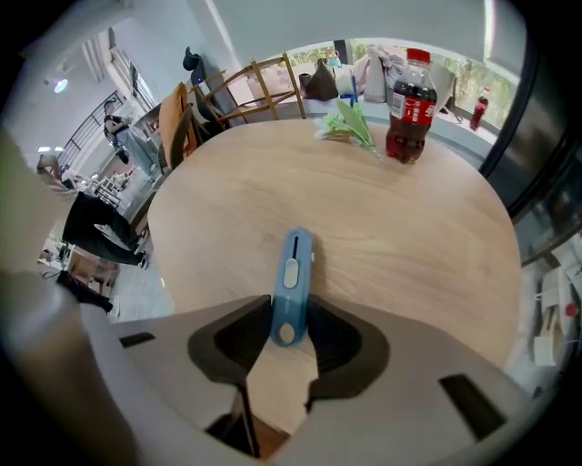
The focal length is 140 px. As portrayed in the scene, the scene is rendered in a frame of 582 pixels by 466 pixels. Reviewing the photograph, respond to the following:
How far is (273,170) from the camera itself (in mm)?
228

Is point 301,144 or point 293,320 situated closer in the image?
point 293,320

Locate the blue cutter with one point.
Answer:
(294, 264)

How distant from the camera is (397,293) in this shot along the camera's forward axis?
3.88 inches

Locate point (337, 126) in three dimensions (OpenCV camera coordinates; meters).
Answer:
(0.084, -0.189, 0.211)

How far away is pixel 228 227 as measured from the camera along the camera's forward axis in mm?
188

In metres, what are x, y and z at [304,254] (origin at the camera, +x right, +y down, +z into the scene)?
(0.011, 0.022, 0.120)

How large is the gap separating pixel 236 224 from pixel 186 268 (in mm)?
103

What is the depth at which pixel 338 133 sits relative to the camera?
21.7 cm

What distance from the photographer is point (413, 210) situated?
12.9 cm

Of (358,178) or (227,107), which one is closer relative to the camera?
(358,178)

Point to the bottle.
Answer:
[408, 92]

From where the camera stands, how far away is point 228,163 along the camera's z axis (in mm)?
298

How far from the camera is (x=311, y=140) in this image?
0.252 metres

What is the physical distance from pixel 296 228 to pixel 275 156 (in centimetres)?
19.0

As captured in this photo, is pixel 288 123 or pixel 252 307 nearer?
pixel 252 307

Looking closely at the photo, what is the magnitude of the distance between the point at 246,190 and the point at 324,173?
0.419ft

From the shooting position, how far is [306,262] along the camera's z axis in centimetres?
11.6

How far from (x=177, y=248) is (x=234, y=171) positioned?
0.618 feet
